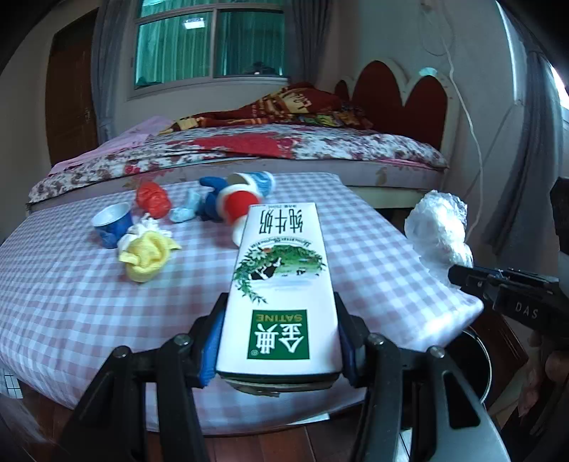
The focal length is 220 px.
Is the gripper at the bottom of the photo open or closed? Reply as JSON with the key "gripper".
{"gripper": "open"}
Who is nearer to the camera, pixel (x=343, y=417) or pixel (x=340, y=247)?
Pixel (x=340, y=247).
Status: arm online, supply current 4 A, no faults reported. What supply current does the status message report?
4 A
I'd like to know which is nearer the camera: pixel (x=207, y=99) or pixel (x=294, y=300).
Pixel (x=294, y=300).
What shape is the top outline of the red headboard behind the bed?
Curved, with rounded humps.
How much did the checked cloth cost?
Can't tell from a photo.
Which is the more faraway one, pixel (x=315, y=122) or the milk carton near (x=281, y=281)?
Pixel (x=315, y=122).
